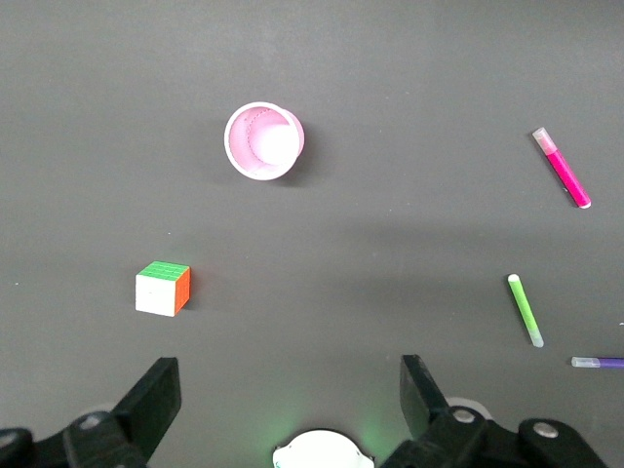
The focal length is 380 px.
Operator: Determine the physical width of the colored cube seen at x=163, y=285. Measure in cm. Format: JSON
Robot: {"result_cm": 7.9}
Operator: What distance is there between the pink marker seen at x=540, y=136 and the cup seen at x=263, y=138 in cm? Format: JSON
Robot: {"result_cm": 37.7}
